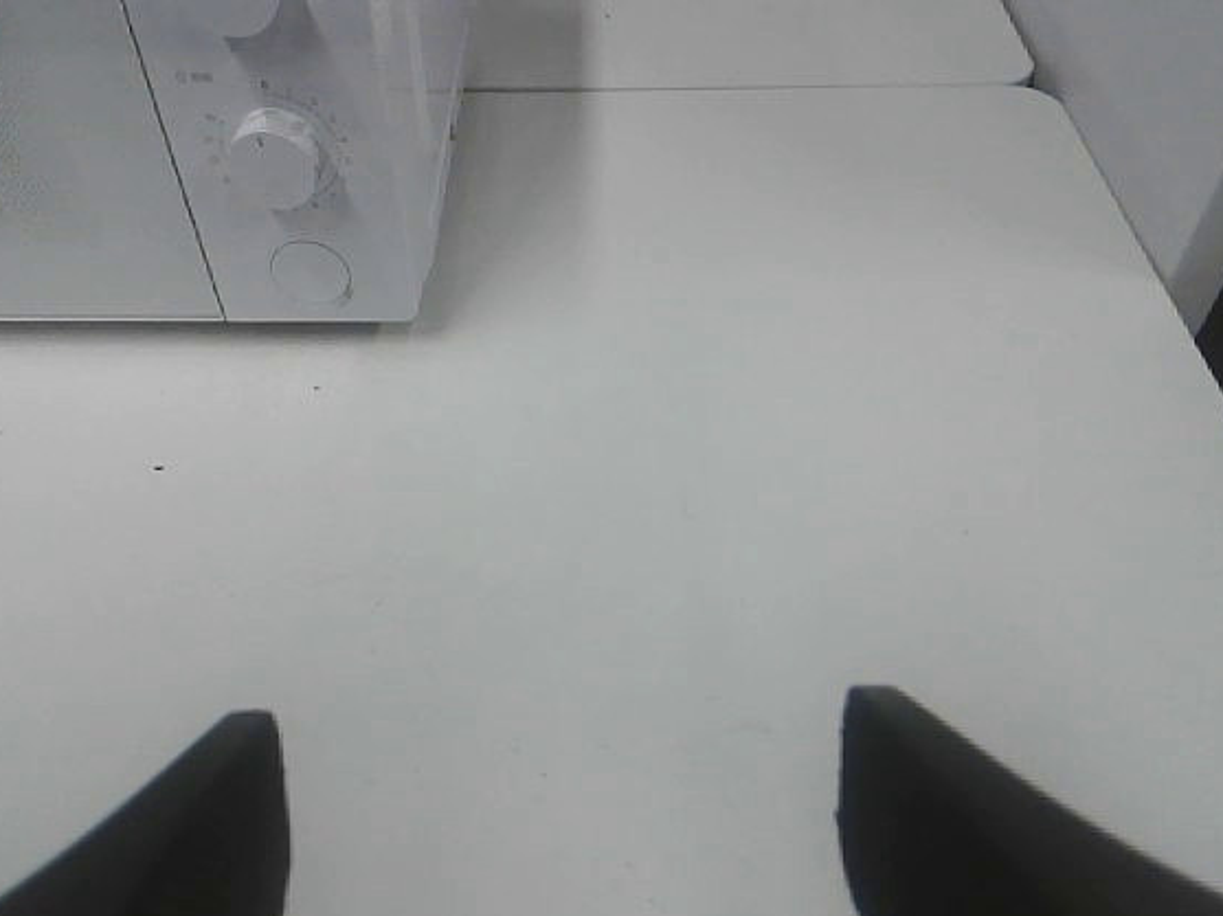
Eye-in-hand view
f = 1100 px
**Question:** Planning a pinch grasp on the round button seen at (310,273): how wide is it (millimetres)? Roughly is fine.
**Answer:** About 34mm.

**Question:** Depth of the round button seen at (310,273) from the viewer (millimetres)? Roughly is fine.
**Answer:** About 493mm.

